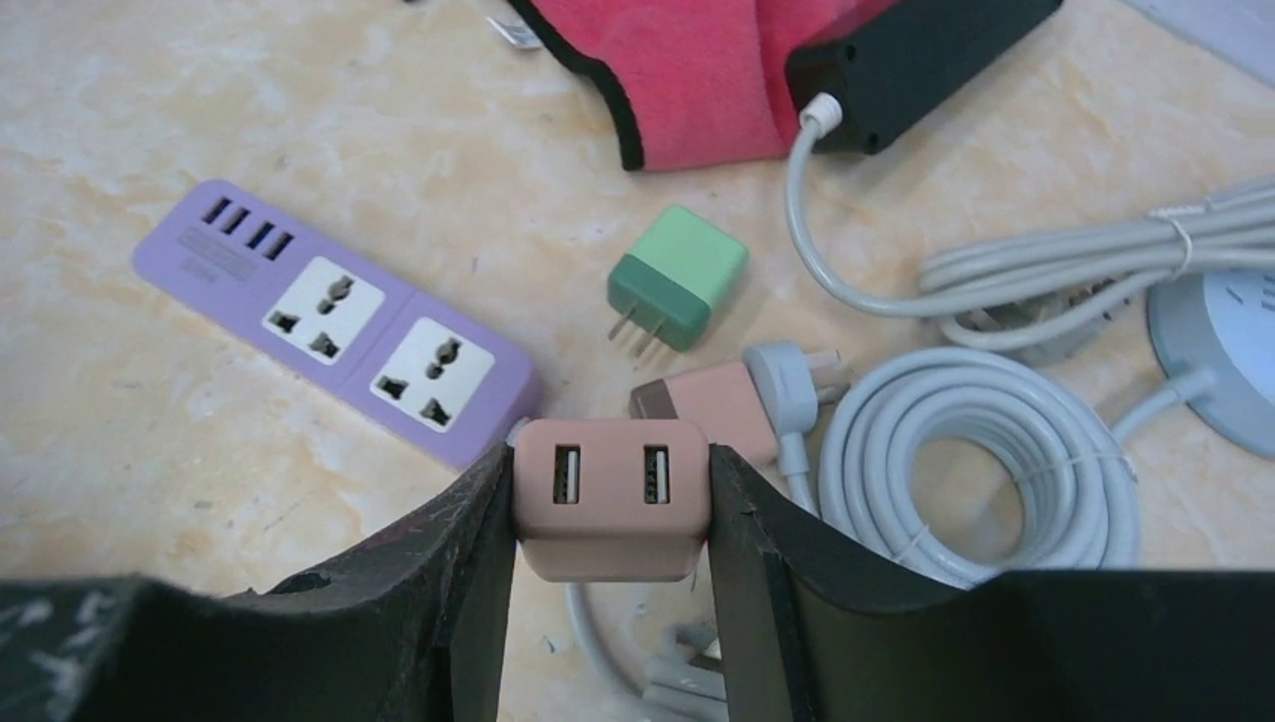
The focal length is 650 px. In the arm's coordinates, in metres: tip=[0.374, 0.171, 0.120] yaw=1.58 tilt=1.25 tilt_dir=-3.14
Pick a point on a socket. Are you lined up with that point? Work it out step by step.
Socket: pixel (334, 316)
Going straight down, the gripper lands at: (620, 455)
Offset right in the picture ≈ -0.104 m
Offset up in the picture ≈ 0.069 m
Picture right, in the arm's axes = (cos(yaw), sin(yaw)) = (cos(1.58), sin(1.58)) = (-0.009, 1.000)
Picture up, in the arm's axes = (-sin(yaw), cos(yaw)) = (-1.000, -0.009)
Move = offset right × picture right + offset up × picture up = -0.104 × (-0.009, 1.000) + 0.069 × (-1.000, -0.009) = (-0.068, -0.105) m
Target = tip + move = (0.374, 0.171) + (-0.068, -0.105) = (0.306, 0.066) m
Length of the move = √((-0.068)² + (-0.105)²) = 0.125 m
Lined up (within 0.02 m)? 0.125 ≥ 0.02, so no
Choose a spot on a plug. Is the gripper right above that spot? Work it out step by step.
Plug: pixel (675, 274)
Going straight down, the gripper lands at: (620, 455)
Offset right in the picture ≈ 0.022 m
Offset up in the picture ≈ 0.091 m
Picture right, in the arm's axes = (cos(yaw), sin(yaw)) = (cos(1.58), sin(1.58)) = (-0.009, 1.000)
Picture up, in the arm's axes = (-sin(yaw), cos(yaw)) = (-1.000, -0.009)
Move = offset right × picture right + offset up × picture up = 0.022 × (-0.009, 1.000) + 0.091 × (-1.000, -0.009) = (-0.091, 0.021) m
Target = tip + move = (0.374, 0.171) + (-0.091, 0.021) = (0.283, 0.192) m
Length of the move = √((-0.091)² + 0.021²) = 0.093 m
Lined up (within 0.02 m)? 0.093 ≥ 0.02, so no
